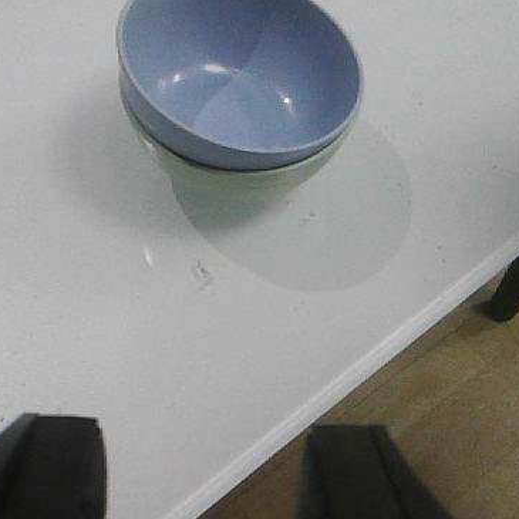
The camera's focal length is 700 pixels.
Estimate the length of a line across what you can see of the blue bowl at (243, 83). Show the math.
Actual size ≈ 13.0 cm
Edges: (120, 83), (361, 83)
Apparent size = 361 - 120 = 241 px
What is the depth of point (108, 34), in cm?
47.9
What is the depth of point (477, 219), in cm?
41.4
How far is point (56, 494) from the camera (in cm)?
9.6
